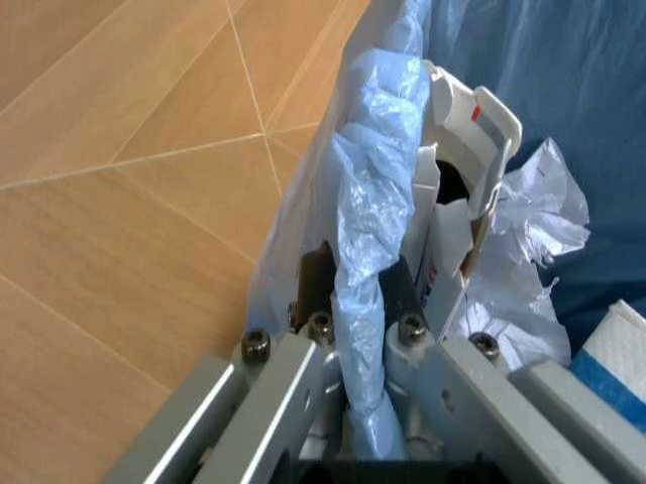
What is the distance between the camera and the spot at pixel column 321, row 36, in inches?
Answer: 23.3in
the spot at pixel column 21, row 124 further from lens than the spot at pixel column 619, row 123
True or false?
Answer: true
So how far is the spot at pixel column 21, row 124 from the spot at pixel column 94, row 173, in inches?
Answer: 4.4in
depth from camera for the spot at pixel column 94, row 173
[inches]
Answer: 16.1in
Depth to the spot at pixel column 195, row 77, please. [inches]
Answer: 19.7in
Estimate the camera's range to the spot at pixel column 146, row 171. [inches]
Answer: 16.7in
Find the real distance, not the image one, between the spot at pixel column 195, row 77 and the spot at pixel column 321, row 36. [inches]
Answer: 9.1in
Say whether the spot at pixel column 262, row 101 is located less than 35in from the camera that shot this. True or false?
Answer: true
